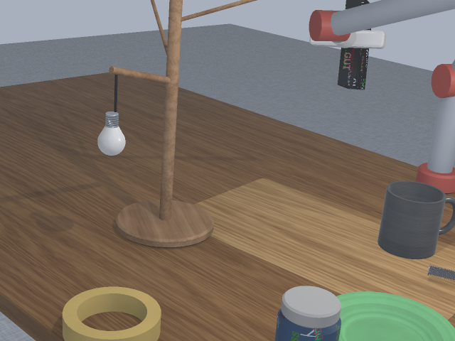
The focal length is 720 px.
Question: camera to the jar seen at column 308, row 315 distance pls
Round it.
Answer: around 66 cm

Question: Seen from the camera, which is farther off, pixel column 170, row 173 or pixel column 82, row 126?
Answer: pixel column 82, row 126

Question: If you stretched a string from the jar seen at column 308, row 315 straight to pixel column 355, row 224, how long would it be? Round it.
Answer: around 47 cm

Question: Report the depth value at the bulb seen at column 111, row 136. Round it.
Answer: around 90 cm

Question: Report the depth value at the mug seen at column 413, row 219. Round it.
Answer: around 99 cm

Question: Measure the straight-line distance from the mug seen at column 413, row 219 to the bulb seen at column 111, row 136. Round it.
Answer: around 42 cm

Question: Compare the depth of pixel column 38, row 218 and pixel column 51, row 282. Which is farther?
Answer: pixel column 38, row 218

Question: Is pixel column 183, row 78 more than 250 cm from where the picture was taken? Yes or no?
Answer: yes

